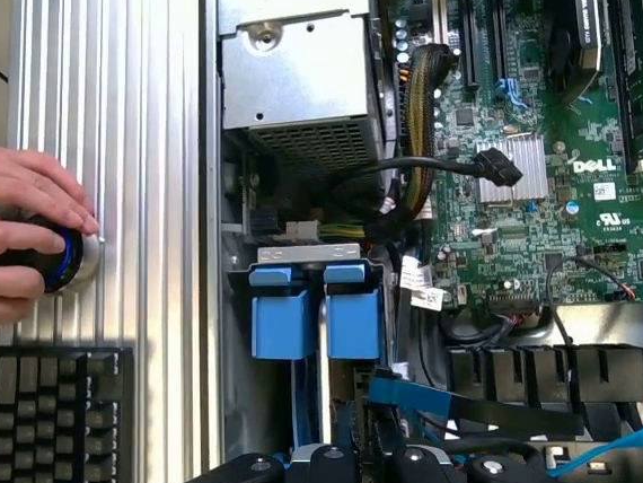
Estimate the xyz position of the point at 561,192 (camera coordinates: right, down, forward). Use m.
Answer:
(0.164, -0.034, 0.301)

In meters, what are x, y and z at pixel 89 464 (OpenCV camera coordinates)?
(-0.175, 0.168, 0.330)

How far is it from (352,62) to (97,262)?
11.82 inches

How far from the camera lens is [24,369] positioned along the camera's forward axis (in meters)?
0.35

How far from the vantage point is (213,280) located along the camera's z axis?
0.18m

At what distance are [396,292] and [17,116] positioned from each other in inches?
15.69

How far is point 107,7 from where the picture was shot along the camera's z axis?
1.378 feet

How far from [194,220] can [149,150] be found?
0.08 metres

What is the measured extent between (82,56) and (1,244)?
0.20 metres

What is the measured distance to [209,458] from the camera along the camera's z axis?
0.17m

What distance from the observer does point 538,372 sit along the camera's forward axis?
223mm

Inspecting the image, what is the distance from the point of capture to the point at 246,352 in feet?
0.68

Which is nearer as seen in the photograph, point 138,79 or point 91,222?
point 91,222

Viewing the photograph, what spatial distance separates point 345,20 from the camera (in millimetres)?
188

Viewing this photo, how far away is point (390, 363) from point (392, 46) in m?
0.25

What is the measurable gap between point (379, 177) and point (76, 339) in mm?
298

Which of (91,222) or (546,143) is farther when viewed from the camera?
(91,222)

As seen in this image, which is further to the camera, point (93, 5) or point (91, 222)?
point (93, 5)

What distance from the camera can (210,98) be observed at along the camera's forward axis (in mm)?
192

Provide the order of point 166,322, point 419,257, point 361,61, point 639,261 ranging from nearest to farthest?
point 361,61, point 419,257, point 639,261, point 166,322

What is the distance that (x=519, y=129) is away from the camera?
1.025 ft

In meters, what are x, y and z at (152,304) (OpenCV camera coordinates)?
(-0.143, 0.053, 0.375)

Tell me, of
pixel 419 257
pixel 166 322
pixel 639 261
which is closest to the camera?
pixel 419 257
